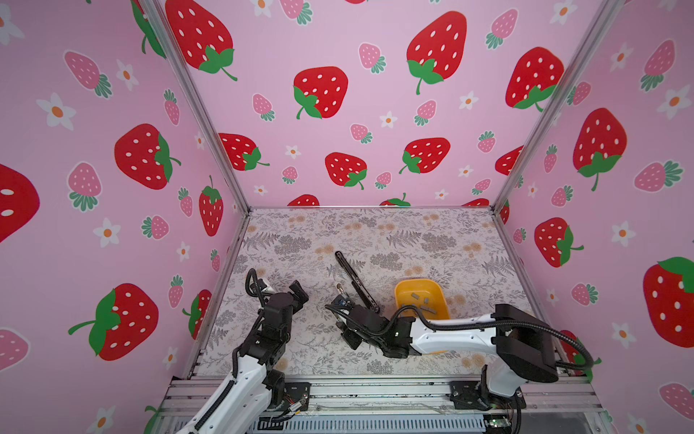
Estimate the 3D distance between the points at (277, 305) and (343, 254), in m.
0.48
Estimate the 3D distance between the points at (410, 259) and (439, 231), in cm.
20.6
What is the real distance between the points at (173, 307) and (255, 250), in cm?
36.0
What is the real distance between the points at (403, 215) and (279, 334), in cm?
78.2
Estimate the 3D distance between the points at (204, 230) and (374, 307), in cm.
67.1
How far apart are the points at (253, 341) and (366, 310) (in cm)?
26.9
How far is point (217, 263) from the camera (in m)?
1.04
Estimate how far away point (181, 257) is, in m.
0.83
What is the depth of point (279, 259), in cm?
106.2
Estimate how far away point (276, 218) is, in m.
1.20
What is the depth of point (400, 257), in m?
1.06
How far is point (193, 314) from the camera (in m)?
0.88
